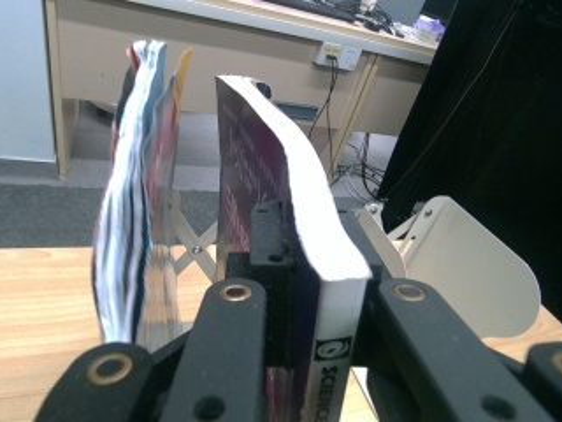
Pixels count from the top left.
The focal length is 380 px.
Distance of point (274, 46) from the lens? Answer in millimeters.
1433 millimeters
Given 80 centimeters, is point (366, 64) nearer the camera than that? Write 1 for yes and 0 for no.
0
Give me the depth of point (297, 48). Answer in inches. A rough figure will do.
58 inches
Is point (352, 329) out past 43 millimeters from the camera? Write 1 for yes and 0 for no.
1
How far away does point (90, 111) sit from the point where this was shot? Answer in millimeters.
1927 millimeters
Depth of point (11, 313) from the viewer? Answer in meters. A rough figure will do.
0.34 meters
